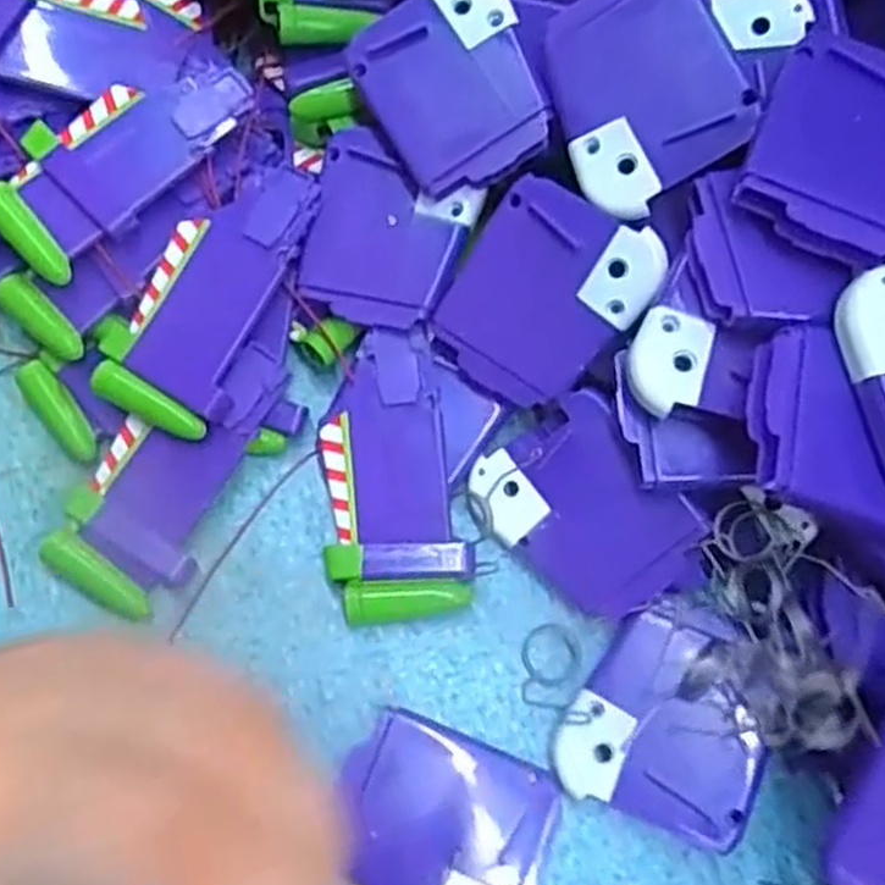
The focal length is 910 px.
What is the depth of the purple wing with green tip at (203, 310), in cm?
28.5
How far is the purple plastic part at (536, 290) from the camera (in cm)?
27.2
